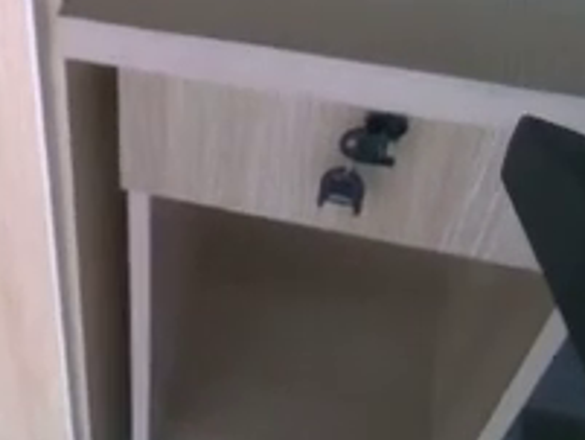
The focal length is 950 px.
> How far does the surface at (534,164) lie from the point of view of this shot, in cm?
The depth is 13 cm.
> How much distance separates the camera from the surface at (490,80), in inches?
Looks like 19 in.
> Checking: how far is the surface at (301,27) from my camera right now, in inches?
20 in.
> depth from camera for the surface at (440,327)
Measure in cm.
The camera is 109 cm from the surface at (440,327).
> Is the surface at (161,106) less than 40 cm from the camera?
No.
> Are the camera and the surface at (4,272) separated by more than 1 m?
No.
